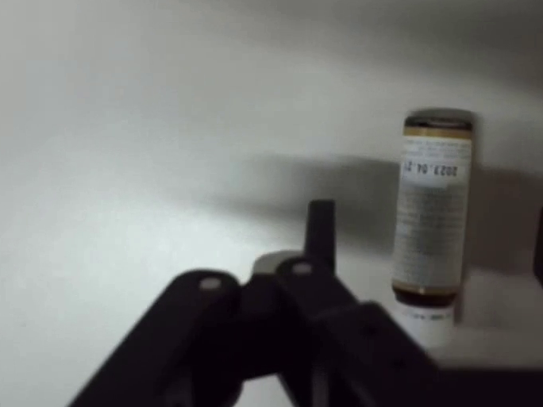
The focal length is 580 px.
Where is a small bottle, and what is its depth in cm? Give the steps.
Pixel: (438, 129)
Endpoints: (396, 225), (464, 231)
Size in pixels = √((464 − 396)² + (231 − 225)²) = 68 px
Actual size ≈ 2.3 cm
Distance from the camera = focal length × actual size / size in pixels = 580 × 2.3 / 68 = 19.6 cm
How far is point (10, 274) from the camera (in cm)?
21.7
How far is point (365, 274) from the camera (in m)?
0.217
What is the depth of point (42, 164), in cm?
21.3
